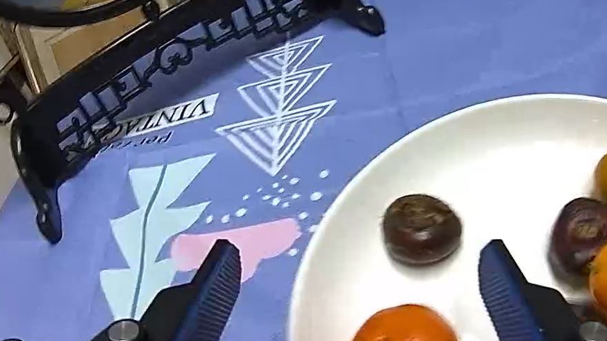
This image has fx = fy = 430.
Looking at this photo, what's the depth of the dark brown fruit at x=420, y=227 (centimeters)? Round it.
20 cm

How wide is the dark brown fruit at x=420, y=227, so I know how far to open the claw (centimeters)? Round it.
4 cm

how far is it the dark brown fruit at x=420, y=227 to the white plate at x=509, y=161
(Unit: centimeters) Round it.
8 cm

